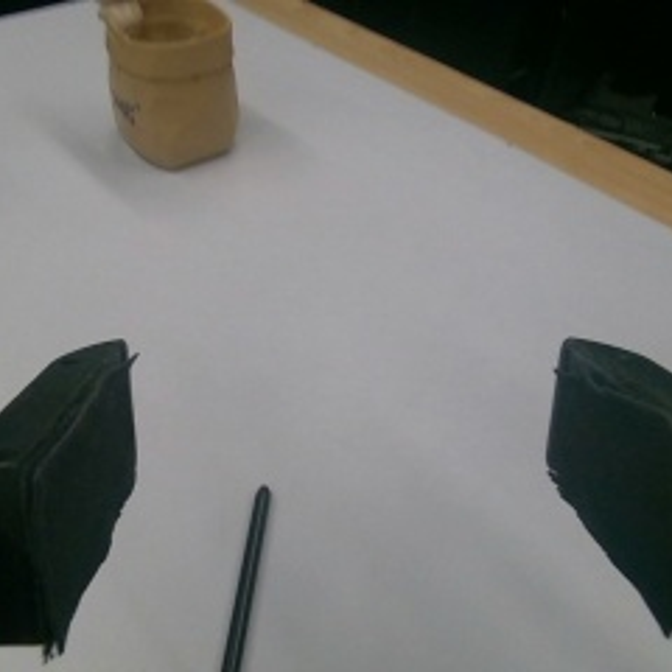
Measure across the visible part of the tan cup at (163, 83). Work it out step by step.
Physical size ~ 7.2 cm
Edge pixels: (110, 87), (233, 79)
Size in the image = sqrt((233 - 110)**2 + (87 - 79)**2) = 123 px
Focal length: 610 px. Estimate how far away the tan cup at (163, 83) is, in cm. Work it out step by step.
Depth = focal length * physical size / size in the image = 610 * 7.2 / 123 = 35.7 cm
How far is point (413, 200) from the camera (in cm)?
36.3
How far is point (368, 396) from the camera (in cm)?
26.2
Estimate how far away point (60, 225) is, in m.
0.333
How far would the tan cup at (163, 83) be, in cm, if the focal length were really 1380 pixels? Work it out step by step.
Depth = focal length * physical size / size in the image = 1380 * 7.2 / 123 = 80.8 cm
